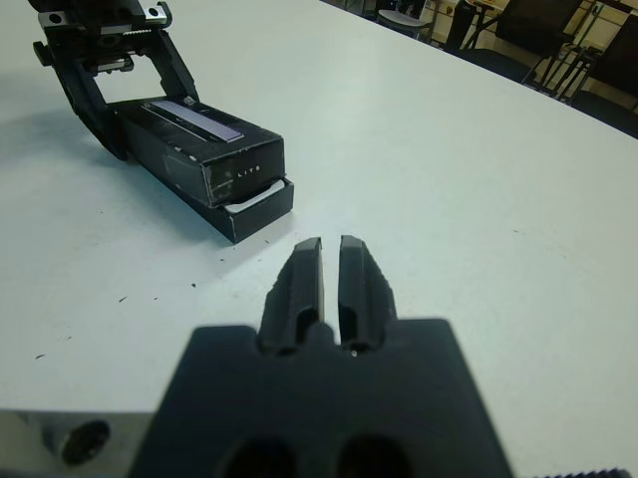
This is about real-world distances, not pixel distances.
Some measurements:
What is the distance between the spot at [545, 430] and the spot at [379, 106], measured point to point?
approx 33.0 centimetres
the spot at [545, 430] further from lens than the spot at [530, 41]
Nope
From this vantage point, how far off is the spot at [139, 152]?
Around 19.3 centimetres.
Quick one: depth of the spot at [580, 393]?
About 15.1 centimetres.
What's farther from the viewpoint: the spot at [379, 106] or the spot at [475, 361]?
The spot at [379, 106].
